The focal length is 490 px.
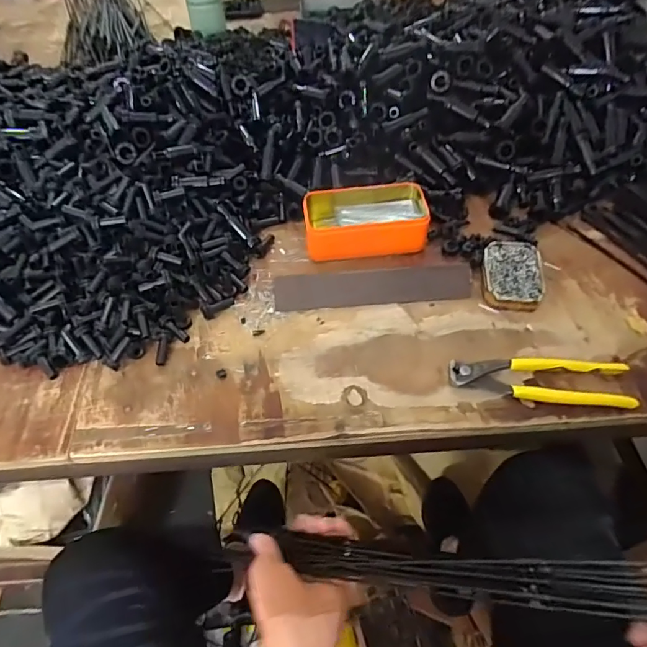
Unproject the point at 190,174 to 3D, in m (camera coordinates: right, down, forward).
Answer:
(-0.174, -0.193, 0.632)

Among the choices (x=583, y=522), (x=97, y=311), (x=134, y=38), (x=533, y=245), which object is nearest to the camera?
(x=583, y=522)

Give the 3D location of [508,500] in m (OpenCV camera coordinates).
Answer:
(0.198, 0.190, 0.529)

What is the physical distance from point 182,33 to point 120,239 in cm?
53.3

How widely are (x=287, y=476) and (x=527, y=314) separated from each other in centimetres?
75.7

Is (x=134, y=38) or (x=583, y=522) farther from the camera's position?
(x=134, y=38)

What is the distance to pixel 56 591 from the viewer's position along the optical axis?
44.9cm

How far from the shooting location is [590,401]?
0.47 meters

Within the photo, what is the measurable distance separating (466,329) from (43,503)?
807mm

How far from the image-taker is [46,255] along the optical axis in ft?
1.77

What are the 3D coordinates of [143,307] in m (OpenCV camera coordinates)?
(-0.196, -0.017, 0.521)

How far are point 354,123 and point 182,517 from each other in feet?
3.07

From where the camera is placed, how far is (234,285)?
1.847 ft

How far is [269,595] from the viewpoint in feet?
1.20

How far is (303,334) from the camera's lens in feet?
1.74

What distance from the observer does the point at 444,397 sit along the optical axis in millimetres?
484

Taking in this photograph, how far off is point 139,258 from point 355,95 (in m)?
0.36

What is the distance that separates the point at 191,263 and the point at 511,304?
35.9cm

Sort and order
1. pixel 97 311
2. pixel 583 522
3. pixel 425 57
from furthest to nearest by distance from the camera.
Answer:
1. pixel 425 57
2. pixel 97 311
3. pixel 583 522

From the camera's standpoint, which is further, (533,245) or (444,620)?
(444,620)

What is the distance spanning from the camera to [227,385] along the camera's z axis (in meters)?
0.49

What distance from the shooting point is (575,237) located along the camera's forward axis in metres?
0.60

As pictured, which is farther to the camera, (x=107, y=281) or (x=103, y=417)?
(x=107, y=281)
